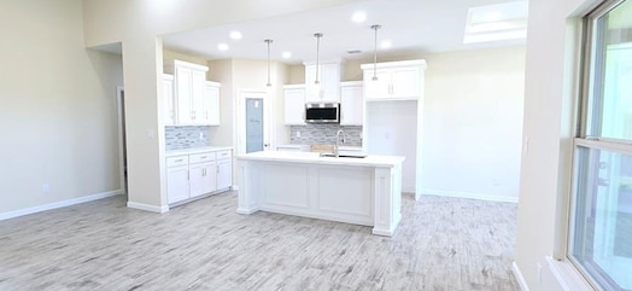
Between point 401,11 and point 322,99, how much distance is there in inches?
113

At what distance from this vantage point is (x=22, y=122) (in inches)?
177

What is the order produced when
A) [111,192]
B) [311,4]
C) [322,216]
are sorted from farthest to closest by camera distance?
[111,192] → [322,216] → [311,4]

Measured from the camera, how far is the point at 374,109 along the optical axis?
6380 millimetres

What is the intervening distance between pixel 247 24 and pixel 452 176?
433 centimetres

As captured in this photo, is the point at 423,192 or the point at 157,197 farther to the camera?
the point at 423,192

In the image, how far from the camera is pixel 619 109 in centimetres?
153

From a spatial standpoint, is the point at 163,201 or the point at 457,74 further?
the point at 457,74

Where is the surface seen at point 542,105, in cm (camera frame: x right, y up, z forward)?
(148, 26, 222)

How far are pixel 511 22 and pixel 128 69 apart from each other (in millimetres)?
5917

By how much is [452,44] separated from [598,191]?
4.13 meters

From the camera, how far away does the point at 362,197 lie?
13.8ft

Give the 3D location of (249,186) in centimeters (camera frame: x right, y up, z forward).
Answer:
(-99, -60, 475)

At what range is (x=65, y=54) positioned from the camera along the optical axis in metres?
4.96

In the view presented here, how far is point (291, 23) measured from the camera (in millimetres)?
4165

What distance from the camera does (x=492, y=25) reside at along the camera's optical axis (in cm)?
525

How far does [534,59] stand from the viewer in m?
2.46

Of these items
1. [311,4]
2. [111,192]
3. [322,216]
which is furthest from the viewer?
[111,192]

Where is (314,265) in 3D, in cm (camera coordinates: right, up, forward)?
(-3, -112, 308)

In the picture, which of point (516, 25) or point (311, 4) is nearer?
point (311, 4)

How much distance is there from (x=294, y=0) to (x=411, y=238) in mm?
3041

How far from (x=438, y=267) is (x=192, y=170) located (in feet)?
13.1

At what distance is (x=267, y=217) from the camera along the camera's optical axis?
4.56m
